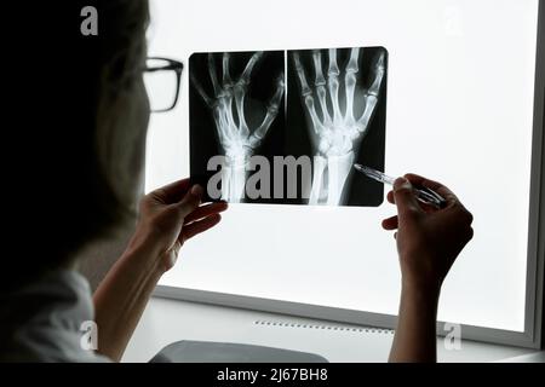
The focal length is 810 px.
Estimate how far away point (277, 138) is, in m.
1.18
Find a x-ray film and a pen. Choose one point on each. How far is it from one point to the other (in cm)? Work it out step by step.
X-ray film: at (288, 125), depth: about 118.0 cm
Pen: at (418, 191), depth: about 108.4 cm
Gap across the image: about 19.8 cm
Depth gap = 118.0 - 108.4 = 9.6 cm
Total distance = sqrt(gap across the image^2 + depth gap^2) = sqrt(19.8^2 + 9.6^2) = 22.0 cm
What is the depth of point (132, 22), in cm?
81.7
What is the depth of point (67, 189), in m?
0.82
